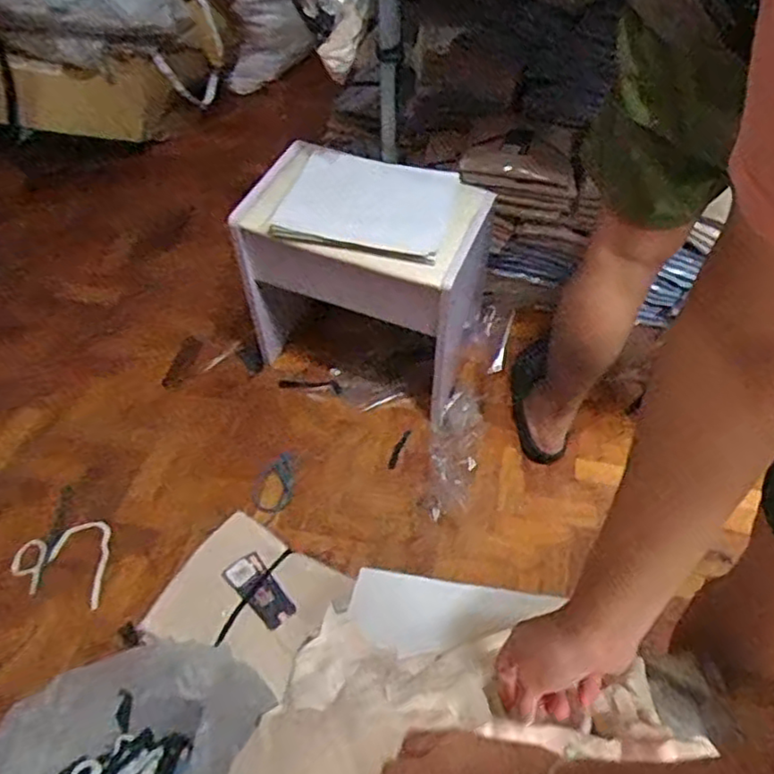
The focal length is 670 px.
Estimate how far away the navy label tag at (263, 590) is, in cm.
97.2
